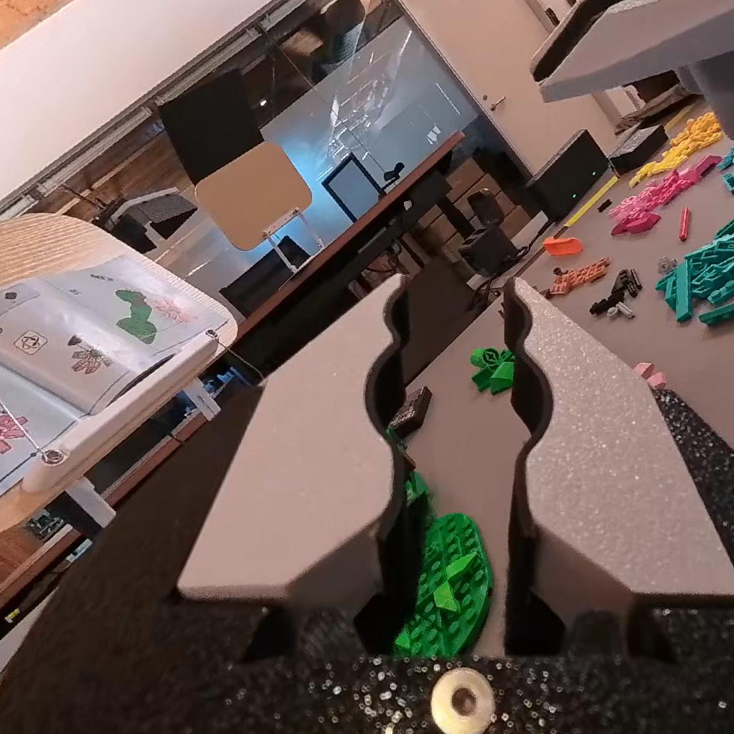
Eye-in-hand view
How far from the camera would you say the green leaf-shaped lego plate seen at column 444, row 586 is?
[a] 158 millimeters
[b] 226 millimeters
[b]
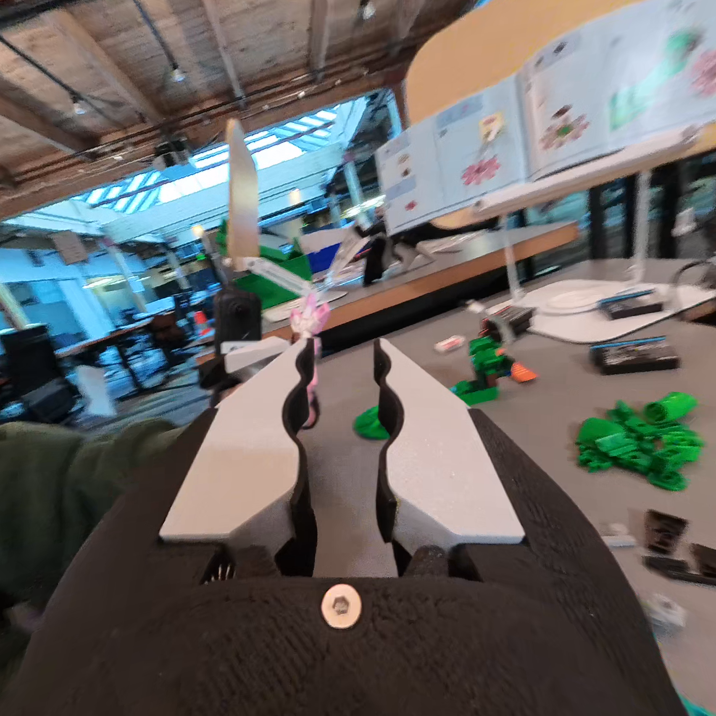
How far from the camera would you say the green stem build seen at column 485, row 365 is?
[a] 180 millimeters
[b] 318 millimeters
[b]
